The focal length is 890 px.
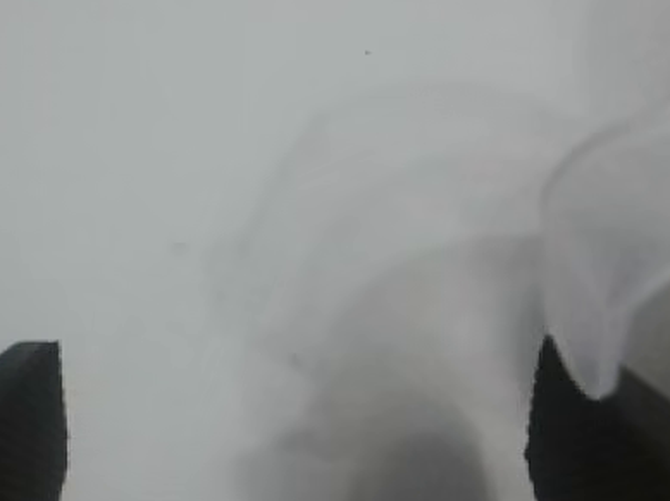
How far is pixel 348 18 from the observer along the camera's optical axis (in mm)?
233

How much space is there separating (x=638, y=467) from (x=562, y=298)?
0.265ft

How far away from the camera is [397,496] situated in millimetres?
156

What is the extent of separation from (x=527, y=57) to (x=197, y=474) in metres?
0.122

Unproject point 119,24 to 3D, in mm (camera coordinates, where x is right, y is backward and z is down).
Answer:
(-62, -252, -65)

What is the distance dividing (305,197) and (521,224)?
4.8cm

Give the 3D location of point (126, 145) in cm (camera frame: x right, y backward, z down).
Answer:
(-5.2, -22.1, -2.6)

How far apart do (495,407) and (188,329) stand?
6.4cm

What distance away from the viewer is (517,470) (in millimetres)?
155

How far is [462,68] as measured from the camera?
21.4cm

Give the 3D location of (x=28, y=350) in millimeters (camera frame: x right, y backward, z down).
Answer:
(-39, -114, 13)

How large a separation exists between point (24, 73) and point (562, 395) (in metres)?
0.189

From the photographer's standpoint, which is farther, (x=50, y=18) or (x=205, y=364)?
(x=50, y=18)

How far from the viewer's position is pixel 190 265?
194 mm

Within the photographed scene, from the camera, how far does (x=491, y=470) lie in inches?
6.12

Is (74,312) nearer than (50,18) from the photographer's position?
Yes

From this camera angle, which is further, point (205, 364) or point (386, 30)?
point (386, 30)

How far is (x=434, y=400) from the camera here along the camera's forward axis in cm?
16.5

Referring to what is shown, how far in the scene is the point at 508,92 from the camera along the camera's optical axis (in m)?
0.207

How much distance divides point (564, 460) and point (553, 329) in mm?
57

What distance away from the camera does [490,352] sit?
0.168m
